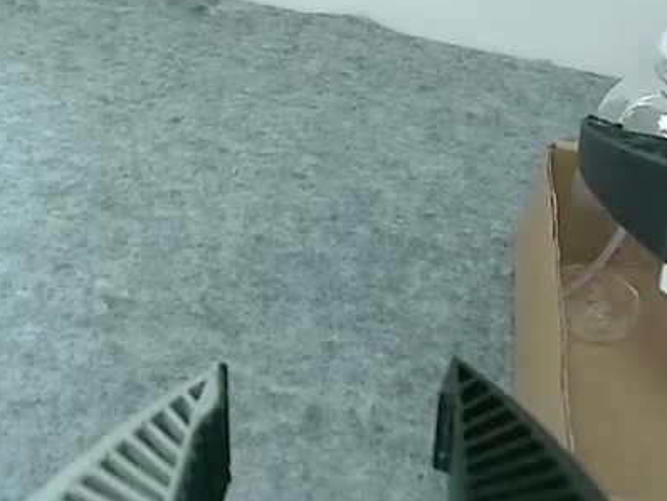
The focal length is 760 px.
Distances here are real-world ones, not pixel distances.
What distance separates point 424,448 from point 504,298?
78 mm

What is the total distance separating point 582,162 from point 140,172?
0.19 meters

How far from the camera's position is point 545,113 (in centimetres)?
39.3

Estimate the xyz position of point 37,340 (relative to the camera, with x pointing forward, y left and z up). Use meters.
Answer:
(0.255, 0.101, -0.031)

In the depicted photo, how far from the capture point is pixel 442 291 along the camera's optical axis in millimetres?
292

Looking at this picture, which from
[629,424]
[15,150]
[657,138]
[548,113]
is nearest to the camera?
[657,138]

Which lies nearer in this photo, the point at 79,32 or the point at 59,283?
the point at 59,283

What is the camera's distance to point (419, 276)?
0.975ft

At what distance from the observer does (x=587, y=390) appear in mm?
264

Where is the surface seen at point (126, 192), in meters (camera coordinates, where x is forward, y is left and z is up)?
(0.315, 0.087, 0.024)

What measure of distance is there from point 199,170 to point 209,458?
234mm

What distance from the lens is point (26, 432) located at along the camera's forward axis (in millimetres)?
230

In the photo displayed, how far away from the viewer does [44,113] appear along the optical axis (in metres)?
0.35

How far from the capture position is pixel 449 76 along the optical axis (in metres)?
0.41

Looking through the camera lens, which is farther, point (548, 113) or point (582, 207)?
point (548, 113)

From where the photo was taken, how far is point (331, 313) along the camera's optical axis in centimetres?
27.8

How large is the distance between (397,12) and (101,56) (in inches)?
6.53

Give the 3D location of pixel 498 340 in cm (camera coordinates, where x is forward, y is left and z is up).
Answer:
(27.7, -6.0, -3.3)

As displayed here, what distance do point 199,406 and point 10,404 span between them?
15.1cm

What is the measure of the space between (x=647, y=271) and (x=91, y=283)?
218 millimetres

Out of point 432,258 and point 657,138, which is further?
point 432,258

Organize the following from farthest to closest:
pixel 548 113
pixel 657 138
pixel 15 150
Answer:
pixel 548 113
pixel 15 150
pixel 657 138

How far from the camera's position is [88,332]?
26.0cm
